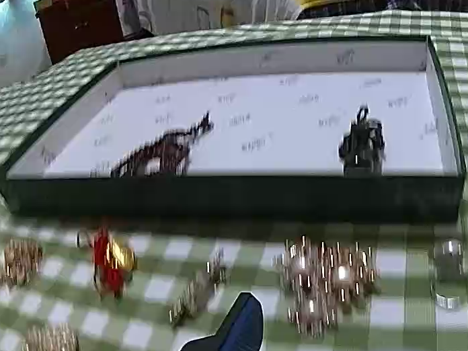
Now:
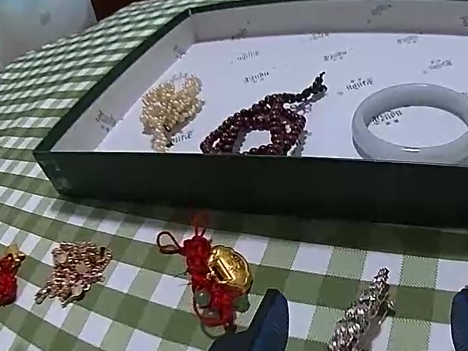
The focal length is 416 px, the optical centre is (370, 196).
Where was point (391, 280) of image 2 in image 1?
[227, 259]
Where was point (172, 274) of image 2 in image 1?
[85, 262]
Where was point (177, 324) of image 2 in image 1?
[86, 296]
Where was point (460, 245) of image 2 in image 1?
[287, 233]
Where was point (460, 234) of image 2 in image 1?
[289, 226]
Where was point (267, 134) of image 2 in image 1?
[159, 161]
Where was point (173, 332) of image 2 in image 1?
[82, 300]
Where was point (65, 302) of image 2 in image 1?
[12, 288]
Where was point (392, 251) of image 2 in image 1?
[233, 239]
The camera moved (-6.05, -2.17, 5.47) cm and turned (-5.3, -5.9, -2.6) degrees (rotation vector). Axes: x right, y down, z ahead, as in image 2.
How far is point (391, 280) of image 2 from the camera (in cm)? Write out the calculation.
Same point in image 1: (227, 259)
Lens distortion: too large to triangulate
Estimated depth ≈ 15.9 cm
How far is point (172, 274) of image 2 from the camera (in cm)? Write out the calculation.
Same point in image 1: (85, 262)
Lens distortion: too large to triangulate
Estimated depth ≈ 16.5 cm
